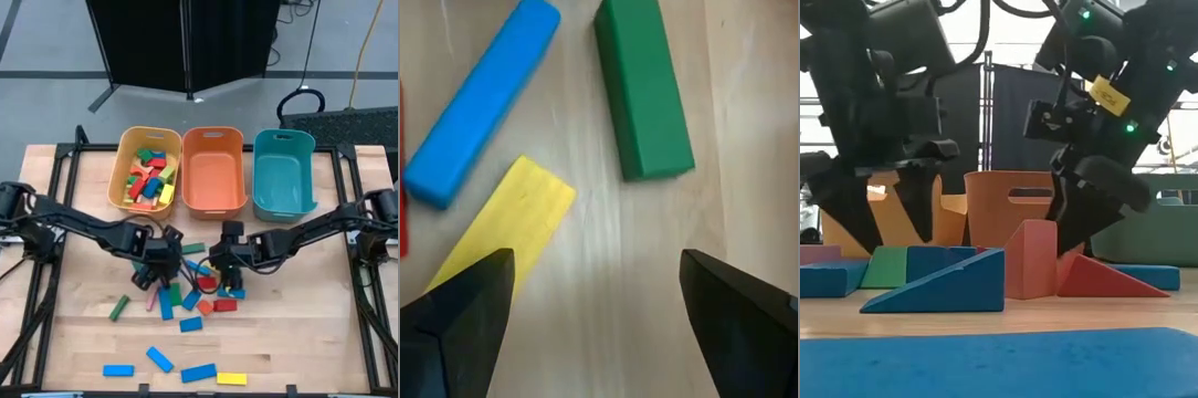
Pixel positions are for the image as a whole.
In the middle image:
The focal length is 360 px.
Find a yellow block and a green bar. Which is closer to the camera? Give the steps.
Yellow block: pixel (506, 216), depth ~ 11.2 cm
Green bar: pixel (643, 89), depth ~ 13.5 cm
Depths: 11.2 < 13.5
Answer: yellow block
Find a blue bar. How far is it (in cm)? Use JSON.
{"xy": [484, 100], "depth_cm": 10.8}
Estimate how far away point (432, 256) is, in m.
0.118
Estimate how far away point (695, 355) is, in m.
0.135
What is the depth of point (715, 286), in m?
0.084
